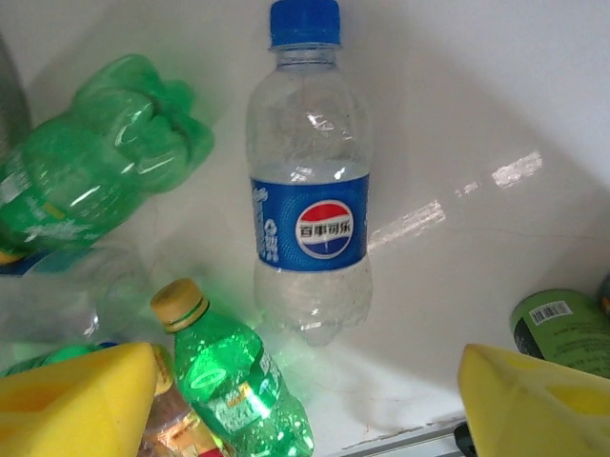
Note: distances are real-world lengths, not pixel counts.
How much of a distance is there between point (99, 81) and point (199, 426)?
0.764ft

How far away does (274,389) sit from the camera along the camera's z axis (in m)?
0.25

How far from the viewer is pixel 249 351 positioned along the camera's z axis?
244 mm

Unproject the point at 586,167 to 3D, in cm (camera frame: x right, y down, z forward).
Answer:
(14.3, -3.1, 18.7)

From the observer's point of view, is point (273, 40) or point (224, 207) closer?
point (273, 40)

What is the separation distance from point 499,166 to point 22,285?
276mm

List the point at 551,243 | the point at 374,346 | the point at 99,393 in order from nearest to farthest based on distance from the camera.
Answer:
the point at 99,393
the point at 551,243
the point at 374,346

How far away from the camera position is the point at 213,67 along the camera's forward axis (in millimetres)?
193

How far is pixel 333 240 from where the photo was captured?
165 mm

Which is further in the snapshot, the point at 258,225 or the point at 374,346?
the point at 374,346

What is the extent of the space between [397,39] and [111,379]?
17.6 centimetres

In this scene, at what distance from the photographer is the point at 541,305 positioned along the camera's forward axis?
0.711ft

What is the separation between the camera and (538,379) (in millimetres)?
72

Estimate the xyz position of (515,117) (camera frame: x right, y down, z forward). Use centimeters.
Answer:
(10.4, -5.4, 18.2)

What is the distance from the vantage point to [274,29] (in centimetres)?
15.0

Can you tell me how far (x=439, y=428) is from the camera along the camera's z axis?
29.5cm

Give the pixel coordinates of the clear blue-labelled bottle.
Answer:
[310,190]

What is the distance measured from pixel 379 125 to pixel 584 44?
9.4cm
